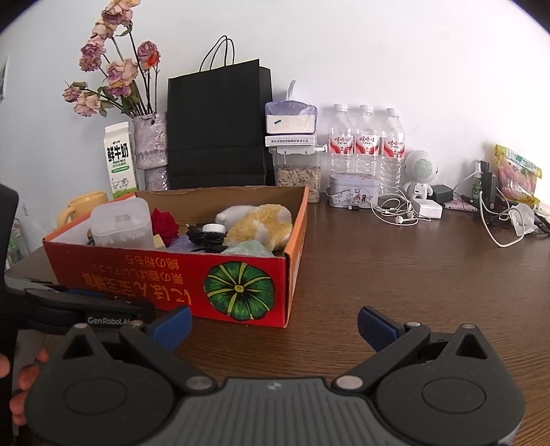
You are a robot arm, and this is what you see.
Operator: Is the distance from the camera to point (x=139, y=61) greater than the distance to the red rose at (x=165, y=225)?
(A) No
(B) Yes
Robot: B
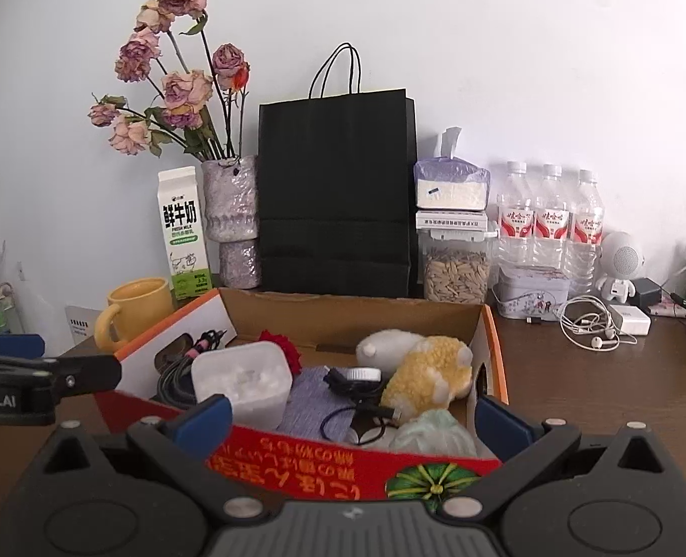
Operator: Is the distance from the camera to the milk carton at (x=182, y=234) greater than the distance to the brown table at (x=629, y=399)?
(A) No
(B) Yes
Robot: B
